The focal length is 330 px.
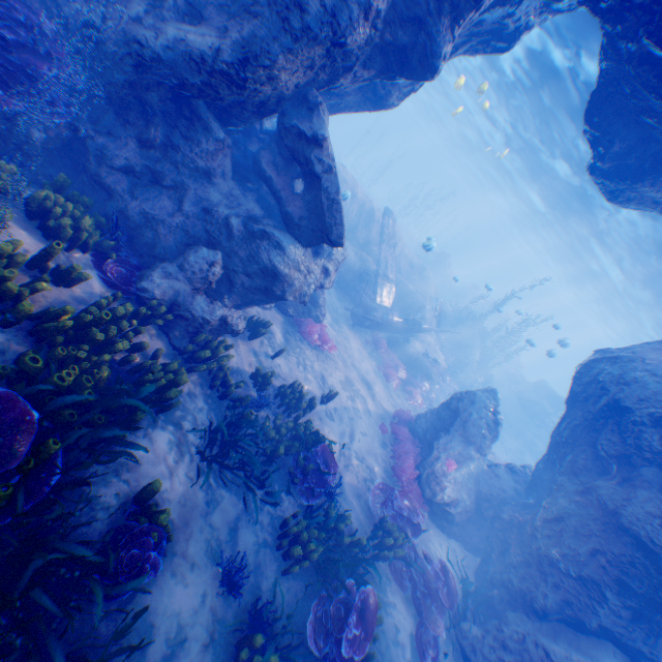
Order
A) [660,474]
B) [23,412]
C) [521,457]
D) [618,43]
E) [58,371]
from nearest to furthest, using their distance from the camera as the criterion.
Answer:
1. [23,412]
2. [58,371]
3. [618,43]
4. [660,474]
5. [521,457]

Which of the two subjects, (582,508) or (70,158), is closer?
(70,158)

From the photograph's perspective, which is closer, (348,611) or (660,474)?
(348,611)

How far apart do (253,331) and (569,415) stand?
10.5 meters

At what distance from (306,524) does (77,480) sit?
447 cm

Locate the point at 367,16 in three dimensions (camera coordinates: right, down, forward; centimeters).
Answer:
(66, -564, 592)

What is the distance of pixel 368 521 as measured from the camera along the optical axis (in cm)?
880

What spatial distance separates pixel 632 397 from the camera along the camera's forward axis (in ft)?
28.9

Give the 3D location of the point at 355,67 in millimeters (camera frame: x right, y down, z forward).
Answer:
(508, -5502, 6918)

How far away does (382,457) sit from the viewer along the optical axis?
1105 centimetres

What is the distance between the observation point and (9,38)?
5.25m

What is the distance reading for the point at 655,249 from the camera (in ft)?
57.4

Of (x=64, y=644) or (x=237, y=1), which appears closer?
(x=64, y=644)

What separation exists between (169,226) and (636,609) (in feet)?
42.0

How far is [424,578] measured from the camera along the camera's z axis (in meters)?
8.10

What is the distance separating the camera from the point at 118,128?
6758 millimetres

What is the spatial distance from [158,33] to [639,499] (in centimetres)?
1334

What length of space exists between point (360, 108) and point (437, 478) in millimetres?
11955

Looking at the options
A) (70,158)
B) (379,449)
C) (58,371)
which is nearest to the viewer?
(58,371)

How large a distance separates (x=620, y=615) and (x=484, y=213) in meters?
81.4

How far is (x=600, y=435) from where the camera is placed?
350 inches

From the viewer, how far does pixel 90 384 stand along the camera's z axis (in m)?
4.62

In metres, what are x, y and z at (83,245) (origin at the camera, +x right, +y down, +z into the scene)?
(-4.44, -1.53, 5.94)
